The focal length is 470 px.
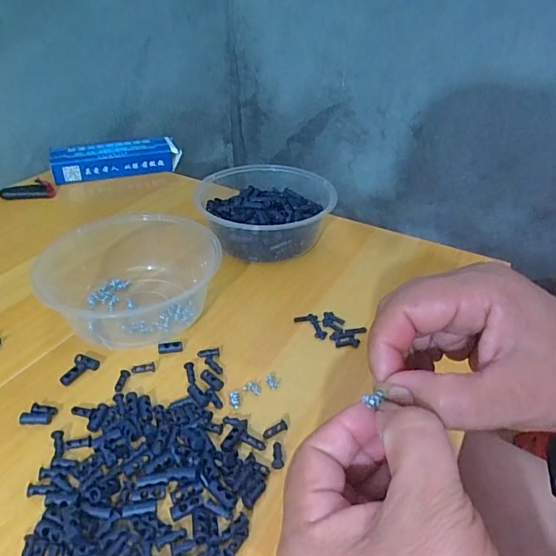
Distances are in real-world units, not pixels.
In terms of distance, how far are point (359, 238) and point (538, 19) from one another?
50.5cm

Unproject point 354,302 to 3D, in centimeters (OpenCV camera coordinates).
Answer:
(6.8, 2.2, 42.1)

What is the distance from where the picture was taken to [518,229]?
0.83 m

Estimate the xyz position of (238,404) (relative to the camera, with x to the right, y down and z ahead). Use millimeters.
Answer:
(-27, 87, 324)

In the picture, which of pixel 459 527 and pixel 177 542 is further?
pixel 177 542

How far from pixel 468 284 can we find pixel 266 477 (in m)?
0.17

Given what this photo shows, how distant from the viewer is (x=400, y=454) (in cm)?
16.9

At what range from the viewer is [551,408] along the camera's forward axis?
0.596 ft

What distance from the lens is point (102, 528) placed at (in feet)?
0.82

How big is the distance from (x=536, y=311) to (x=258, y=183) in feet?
1.23

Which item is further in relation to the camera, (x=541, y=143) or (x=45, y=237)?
(x=541, y=143)

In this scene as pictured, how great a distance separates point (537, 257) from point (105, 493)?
2.676 feet

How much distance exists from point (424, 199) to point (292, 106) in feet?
1.02

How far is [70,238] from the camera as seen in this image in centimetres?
40.4

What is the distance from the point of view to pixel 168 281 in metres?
0.44

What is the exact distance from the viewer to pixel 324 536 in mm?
164

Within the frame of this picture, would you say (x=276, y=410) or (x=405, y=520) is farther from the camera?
(x=276, y=410)

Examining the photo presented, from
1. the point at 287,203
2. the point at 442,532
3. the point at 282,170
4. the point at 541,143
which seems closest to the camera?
the point at 442,532

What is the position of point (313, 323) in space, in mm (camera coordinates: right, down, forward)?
(30, 38, 393)

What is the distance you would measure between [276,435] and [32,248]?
0.33 metres

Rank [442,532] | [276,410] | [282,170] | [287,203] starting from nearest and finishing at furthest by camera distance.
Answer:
[442,532] → [276,410] → [287,203] → [282,170]

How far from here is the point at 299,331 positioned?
1.279 ft

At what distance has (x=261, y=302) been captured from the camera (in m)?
0.42
